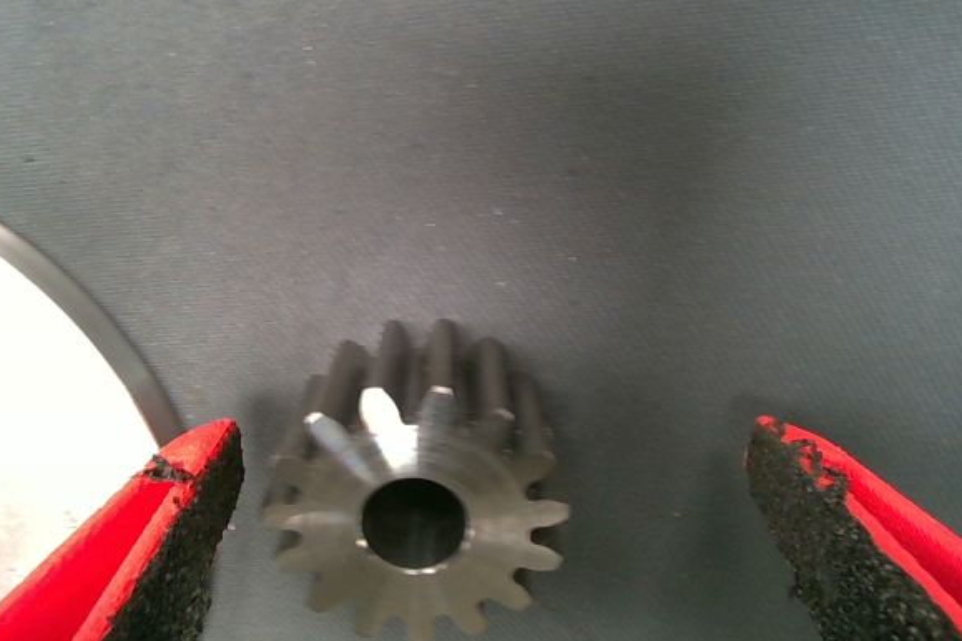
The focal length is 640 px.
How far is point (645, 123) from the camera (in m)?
0.097
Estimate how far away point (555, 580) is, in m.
0.118
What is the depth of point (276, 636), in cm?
12.0
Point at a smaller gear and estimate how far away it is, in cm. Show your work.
Position in the image: (416, 499)
Endpoints: (266, 522), (549, 448)
Size in the image = √((549 − 266)² + (522 − 448)²) = 293 px
True size ≈ 3.9 cm
Depth = focal length × true size ÷ size in the image = 640 × 3.9 ÷ 293 = 8.5 cm
